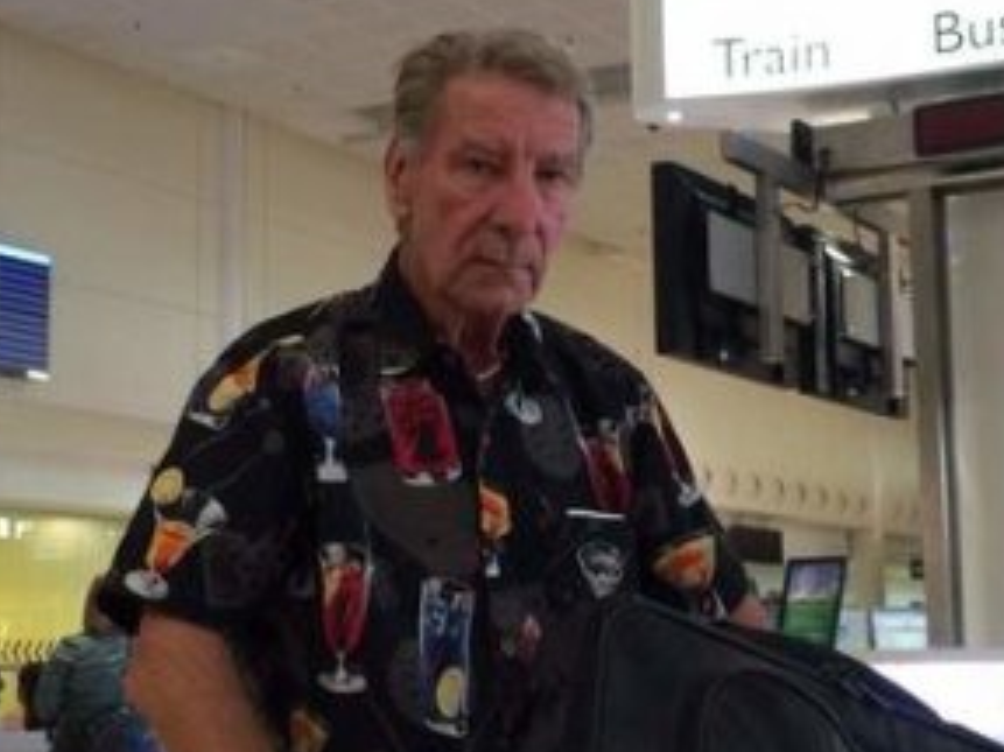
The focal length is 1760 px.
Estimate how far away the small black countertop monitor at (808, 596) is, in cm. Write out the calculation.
Edge pixels: (818, 555), (805, 640)
Real size ~ 36.3 cm
Size in the image = sqrt((818 - 805)**2 + (640 - 555)**2) = 86 px
Depth = focal length * real size / size in the image = 1760 * 36.3 / 86 = 742.9 cm
